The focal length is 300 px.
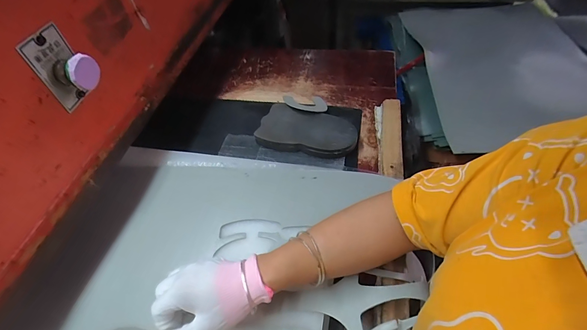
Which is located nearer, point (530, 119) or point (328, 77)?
point (328, 77)

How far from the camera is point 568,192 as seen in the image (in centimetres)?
20.6

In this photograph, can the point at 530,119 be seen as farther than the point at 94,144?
Yes

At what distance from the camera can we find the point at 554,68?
3.996 feet

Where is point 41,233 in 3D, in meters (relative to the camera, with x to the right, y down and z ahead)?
(-0.299, 0.081, 0.358)

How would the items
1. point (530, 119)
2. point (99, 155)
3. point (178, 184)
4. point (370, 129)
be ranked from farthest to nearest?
point (530, 119) → point (370, 129) → point (178, 184) → point (99, 155)

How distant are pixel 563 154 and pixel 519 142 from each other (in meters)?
0.04

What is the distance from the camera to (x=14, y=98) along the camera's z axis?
1.053 feet

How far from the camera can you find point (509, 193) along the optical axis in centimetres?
24.5

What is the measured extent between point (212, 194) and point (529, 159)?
404 millimetres

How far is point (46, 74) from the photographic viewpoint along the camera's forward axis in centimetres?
35.2

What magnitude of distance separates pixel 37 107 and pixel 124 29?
0.19 meters

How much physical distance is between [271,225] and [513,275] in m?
0.29

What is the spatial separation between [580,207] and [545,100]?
1.35 metres

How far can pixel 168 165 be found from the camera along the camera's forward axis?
50.7 cm

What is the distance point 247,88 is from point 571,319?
0.68m

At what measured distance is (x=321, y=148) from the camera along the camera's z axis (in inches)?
21.49

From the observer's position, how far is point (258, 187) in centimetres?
49.0

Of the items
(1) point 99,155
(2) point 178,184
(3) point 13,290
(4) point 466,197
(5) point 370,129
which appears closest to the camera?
(4) point 466,197

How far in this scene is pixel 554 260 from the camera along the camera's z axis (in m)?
0.19

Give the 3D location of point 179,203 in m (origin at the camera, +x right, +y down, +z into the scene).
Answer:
(-0.176, 0.059, 0.469)

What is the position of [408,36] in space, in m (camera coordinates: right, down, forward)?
(0.518, -0.579, 1.357)

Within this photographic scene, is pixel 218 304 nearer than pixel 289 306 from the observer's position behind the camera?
Yes
